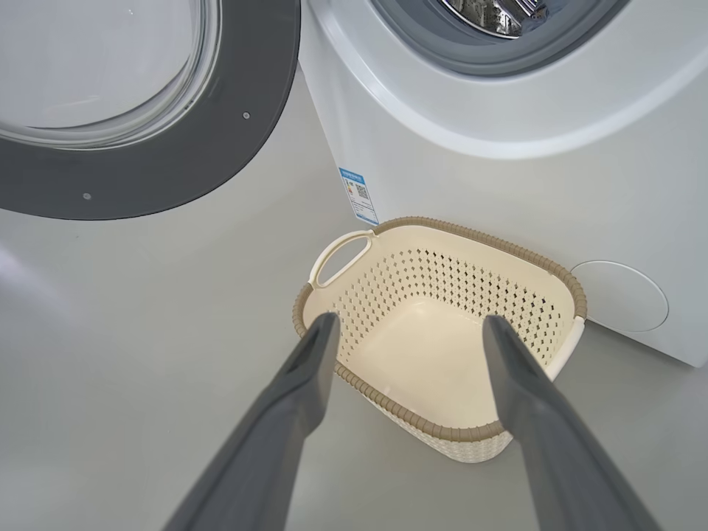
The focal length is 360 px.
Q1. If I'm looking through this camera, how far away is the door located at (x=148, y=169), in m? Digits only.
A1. 0.434

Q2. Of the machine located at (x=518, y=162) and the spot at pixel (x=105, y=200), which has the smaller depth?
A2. machine located at (x=518, y=162)

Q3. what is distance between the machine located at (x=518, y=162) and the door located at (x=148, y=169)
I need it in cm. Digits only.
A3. 40.3

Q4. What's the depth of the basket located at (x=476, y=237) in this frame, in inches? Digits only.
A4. 16.1

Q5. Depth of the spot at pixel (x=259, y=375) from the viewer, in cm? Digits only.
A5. 52.6

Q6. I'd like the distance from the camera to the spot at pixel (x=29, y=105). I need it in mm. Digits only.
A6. 354

